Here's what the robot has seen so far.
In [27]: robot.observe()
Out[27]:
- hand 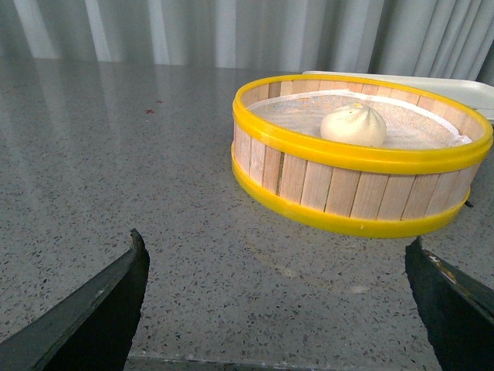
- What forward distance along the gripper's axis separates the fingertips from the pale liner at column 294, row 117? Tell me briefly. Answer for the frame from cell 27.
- 27 centimetres along the approach axis.
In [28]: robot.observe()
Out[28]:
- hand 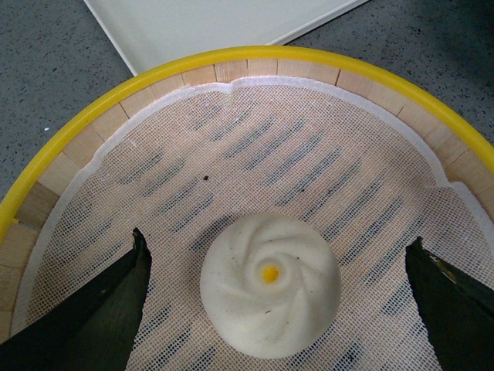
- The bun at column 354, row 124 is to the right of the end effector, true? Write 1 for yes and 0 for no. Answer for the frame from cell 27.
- 1
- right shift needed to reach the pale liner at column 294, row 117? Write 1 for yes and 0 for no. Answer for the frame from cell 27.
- 1
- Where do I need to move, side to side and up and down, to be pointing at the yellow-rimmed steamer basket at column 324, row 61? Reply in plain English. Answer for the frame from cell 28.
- Needs 3 centimetres to the right and 5 centimetres up to point at the yellow-rimmed steamer basket at column 324, row 61.
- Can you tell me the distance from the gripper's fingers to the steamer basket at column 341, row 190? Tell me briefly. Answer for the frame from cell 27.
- 12 centimetres, roughly.
